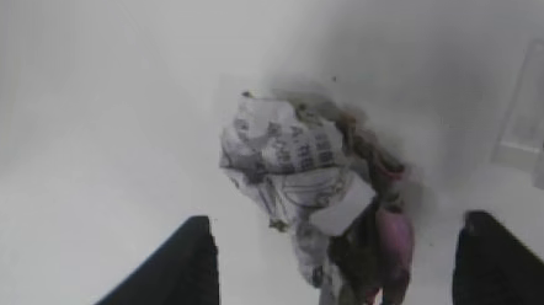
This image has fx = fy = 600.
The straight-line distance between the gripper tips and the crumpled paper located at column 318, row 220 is 0.5 centimetres.
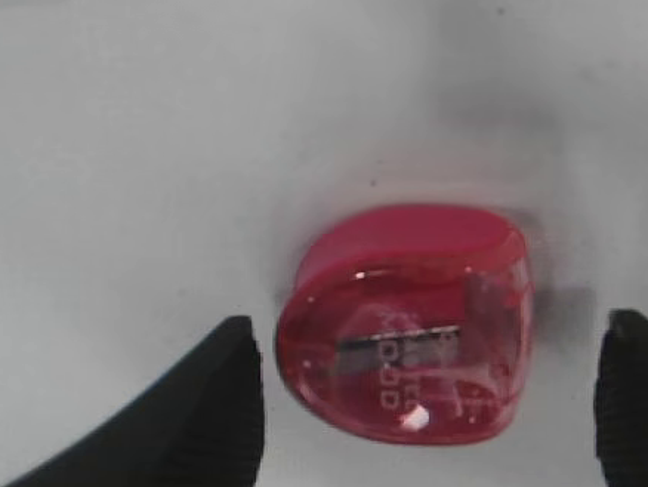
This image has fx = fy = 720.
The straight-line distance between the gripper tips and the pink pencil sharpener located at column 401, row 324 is 1.1 centimetres.
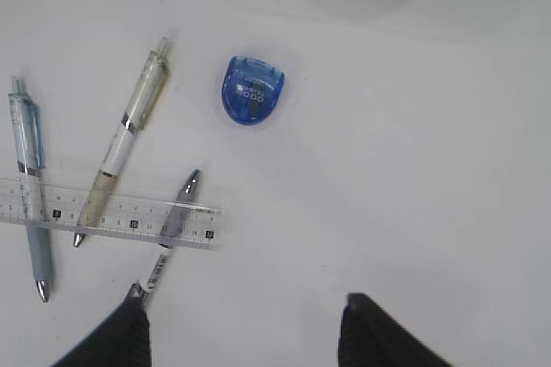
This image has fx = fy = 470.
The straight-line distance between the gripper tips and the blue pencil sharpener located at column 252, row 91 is 19.7 centimetres.
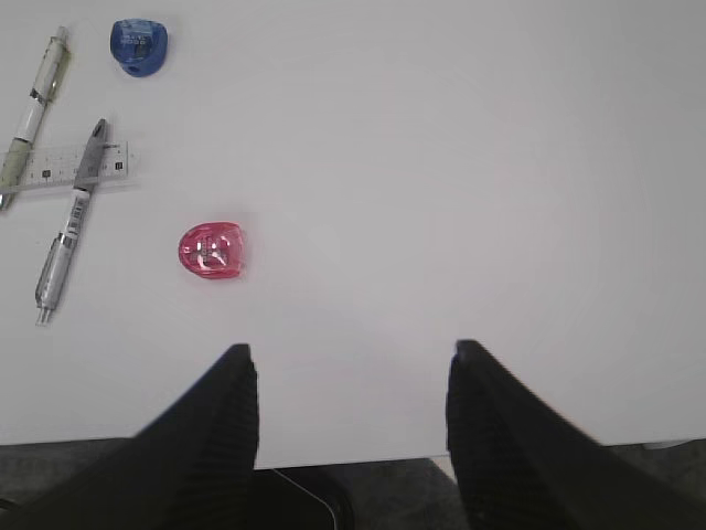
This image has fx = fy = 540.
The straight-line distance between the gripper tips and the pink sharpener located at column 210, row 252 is 25.8 centimetres.
